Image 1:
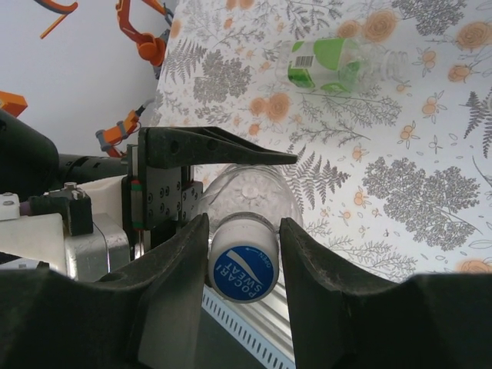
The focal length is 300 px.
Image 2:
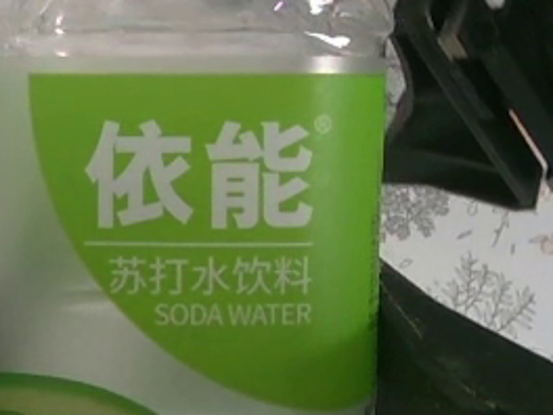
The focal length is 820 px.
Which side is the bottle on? left
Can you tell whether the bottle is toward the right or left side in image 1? right
